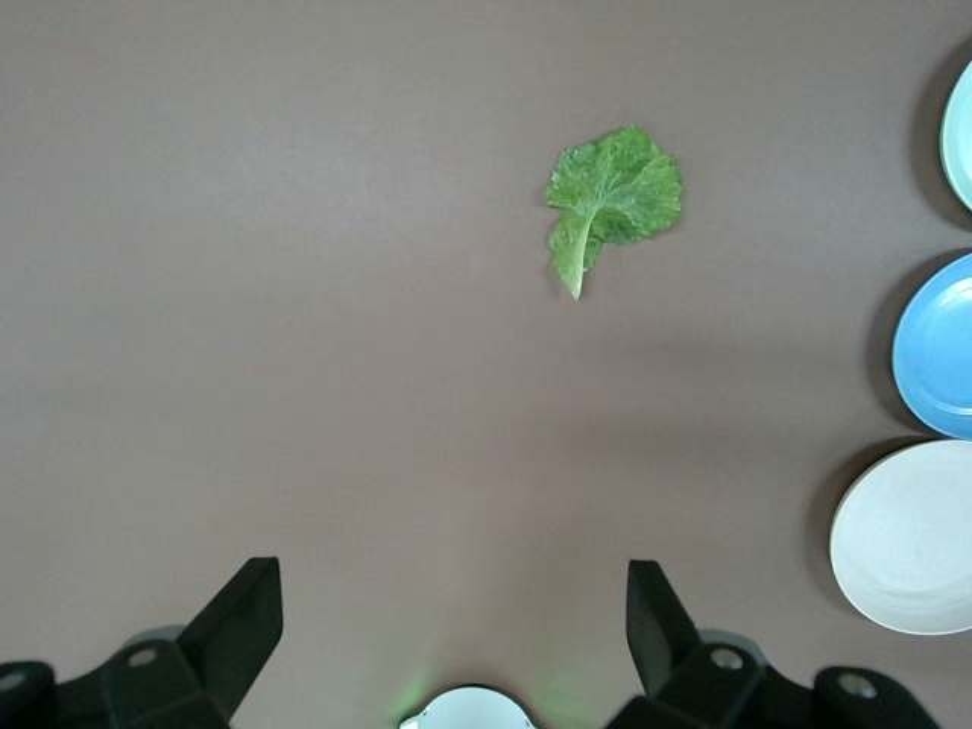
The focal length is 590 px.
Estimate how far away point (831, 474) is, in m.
0.641
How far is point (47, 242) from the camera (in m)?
0.635
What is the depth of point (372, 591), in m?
0.699
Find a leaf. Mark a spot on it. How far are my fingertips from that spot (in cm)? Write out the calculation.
Where the fingertips would meet: at (453, 593), depth ≈ 16.4 cm
Leaf: at (615, 186), depth ≈ 58.0 cm
Ahead = object depth - fingertip depth = 58.0 - 16.4 = 41.6 cm
Right of the fingertips ≈ 13.4 cm
Down from the fingertips ≈ -24.5 cm
Straight-line distance = √(ahead² + right² + down²) = √(41.6² + 13.4² + (-24.5)²) = 50.1 cm
